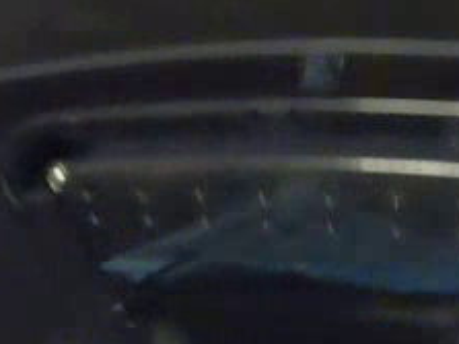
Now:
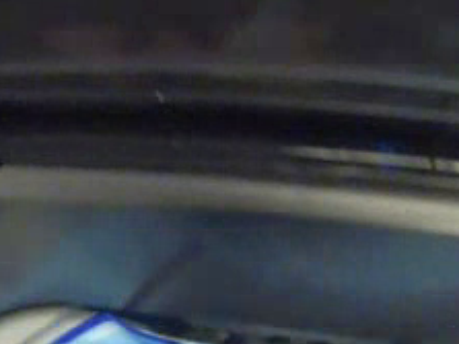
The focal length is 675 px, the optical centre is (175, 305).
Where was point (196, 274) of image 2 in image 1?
out of view
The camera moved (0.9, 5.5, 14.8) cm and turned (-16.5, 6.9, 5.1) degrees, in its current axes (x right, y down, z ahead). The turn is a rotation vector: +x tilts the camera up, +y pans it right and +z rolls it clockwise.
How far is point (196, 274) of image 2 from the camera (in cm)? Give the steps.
In image 1: out of view, so can't triangulate
Estimated depth: about 19.6 cm
